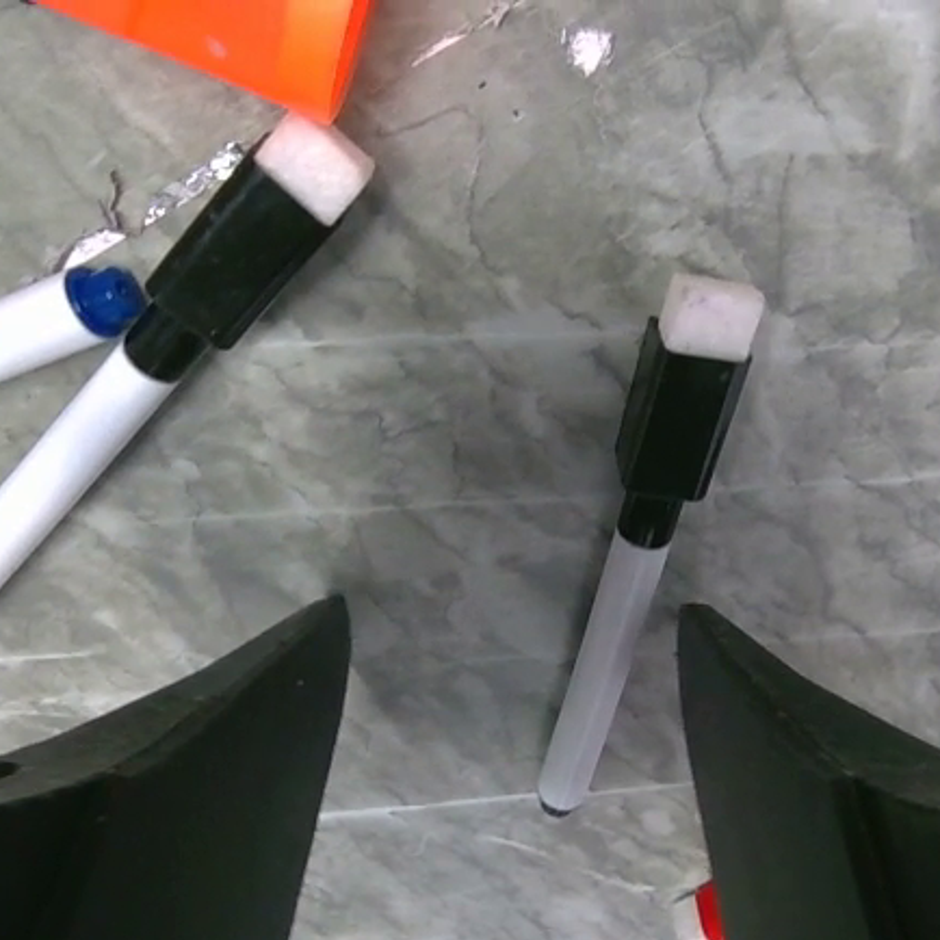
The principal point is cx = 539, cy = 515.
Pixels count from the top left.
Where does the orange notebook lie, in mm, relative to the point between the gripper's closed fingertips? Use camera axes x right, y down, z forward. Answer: (-20, -66, -63)
